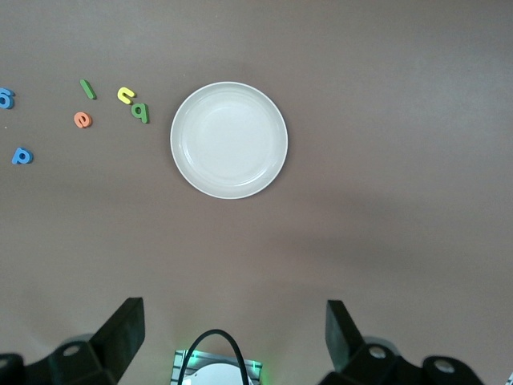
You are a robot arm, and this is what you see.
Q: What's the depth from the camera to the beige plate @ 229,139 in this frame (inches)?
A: 21.5 in
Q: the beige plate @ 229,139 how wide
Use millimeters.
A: 201 mm
